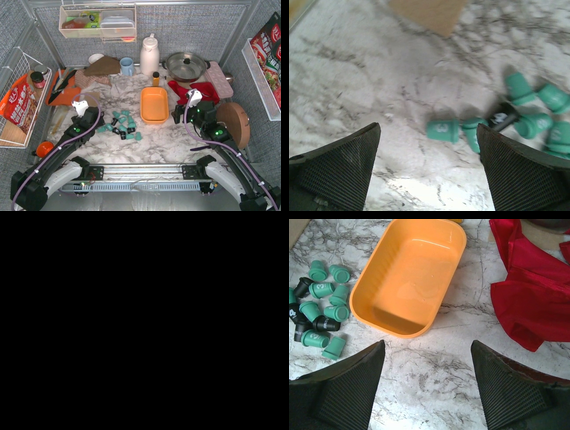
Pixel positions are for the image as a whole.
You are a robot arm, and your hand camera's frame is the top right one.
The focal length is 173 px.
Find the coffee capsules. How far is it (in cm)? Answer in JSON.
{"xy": [533, 125], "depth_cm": 23.0}
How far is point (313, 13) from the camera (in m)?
0.24
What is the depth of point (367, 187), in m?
0.12
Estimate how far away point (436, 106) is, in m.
0.25
